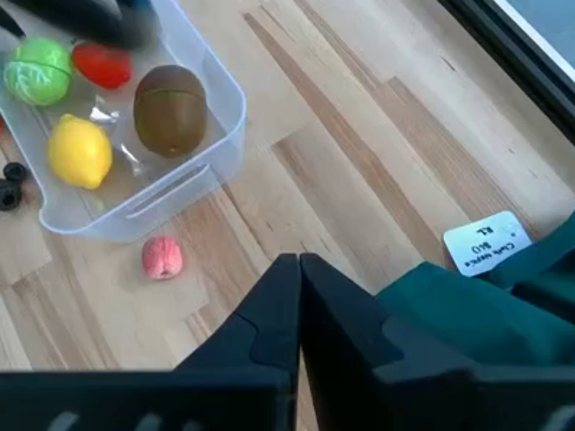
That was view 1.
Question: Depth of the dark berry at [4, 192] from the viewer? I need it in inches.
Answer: 13.7 inches

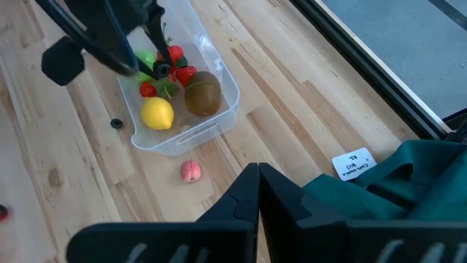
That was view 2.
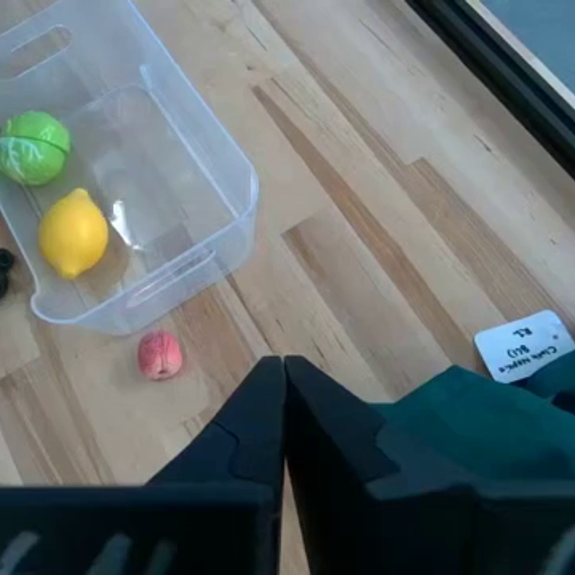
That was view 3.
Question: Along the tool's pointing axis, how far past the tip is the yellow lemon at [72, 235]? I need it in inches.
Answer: 9.2 inches

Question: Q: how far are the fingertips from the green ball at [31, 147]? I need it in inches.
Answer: 12.5 inches

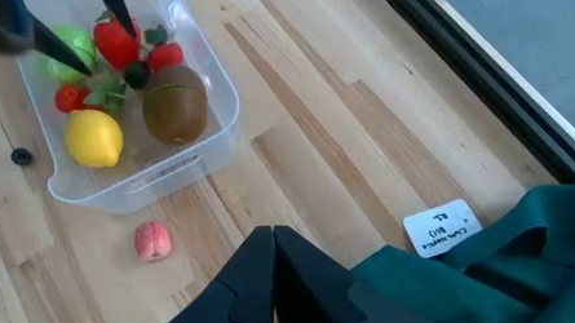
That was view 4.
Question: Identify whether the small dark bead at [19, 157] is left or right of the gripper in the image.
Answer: left

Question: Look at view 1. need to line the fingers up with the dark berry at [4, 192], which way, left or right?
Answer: left

